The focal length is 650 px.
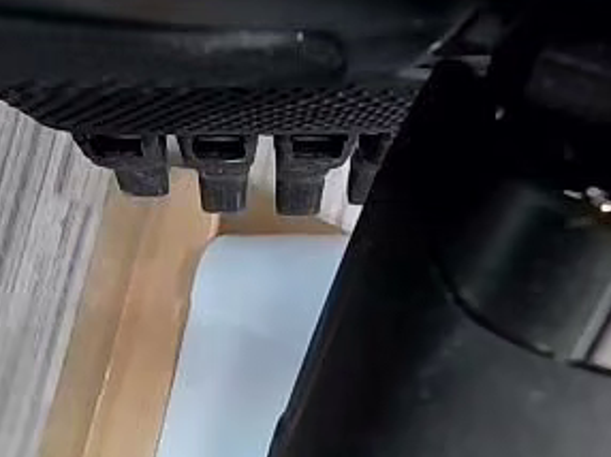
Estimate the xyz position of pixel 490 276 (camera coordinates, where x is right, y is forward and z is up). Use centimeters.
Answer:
(1.7, 6.2, -0.5)

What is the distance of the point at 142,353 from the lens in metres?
0.64

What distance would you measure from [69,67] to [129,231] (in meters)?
0.64

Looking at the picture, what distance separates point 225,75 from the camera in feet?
0.23

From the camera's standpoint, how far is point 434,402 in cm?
6.7

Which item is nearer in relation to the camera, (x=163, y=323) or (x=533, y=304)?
(x=533, y=304)

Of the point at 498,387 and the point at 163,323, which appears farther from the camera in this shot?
the point at 163,323

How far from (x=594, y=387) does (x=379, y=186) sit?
0.03 meters

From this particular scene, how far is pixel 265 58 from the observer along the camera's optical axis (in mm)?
66

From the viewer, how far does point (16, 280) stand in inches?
25.27

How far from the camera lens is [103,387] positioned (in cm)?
65.4

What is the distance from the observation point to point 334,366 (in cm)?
7.4

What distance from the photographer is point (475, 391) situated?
0.07 meters

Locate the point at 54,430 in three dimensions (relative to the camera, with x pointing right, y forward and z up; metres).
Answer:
(-0.271, 0.681, -0.218)

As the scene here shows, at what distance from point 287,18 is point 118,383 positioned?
642mm

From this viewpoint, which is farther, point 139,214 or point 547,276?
point 139,214

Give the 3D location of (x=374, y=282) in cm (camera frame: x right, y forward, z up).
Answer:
(0.7, 6.9, -0.6)

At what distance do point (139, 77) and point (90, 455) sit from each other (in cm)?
65.9

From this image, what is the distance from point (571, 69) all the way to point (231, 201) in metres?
0.15

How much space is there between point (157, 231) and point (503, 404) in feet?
2.03

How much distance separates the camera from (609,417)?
6.6cm
